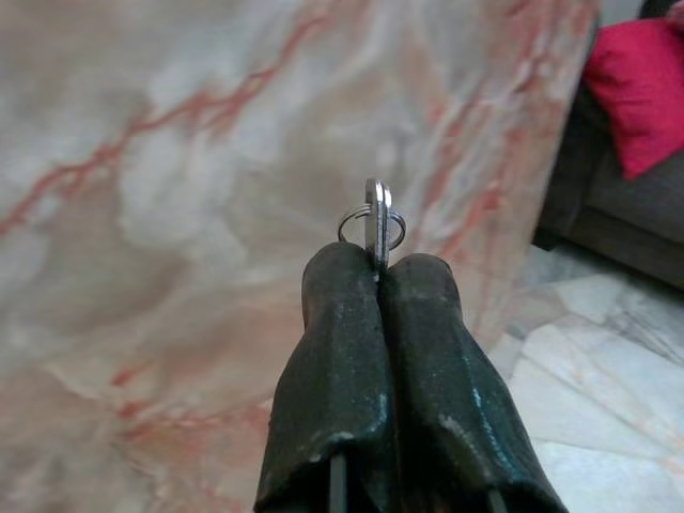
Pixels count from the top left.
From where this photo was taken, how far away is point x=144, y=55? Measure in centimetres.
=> 15.8 cm or so.
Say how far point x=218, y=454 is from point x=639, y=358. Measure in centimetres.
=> Just about 112.6 cm.
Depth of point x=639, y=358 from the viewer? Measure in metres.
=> Depth: 1.062 m.
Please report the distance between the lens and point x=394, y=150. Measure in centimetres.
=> Depth: 29.9 cm.
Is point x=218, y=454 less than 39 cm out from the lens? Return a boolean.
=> True
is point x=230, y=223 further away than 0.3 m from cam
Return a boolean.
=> False
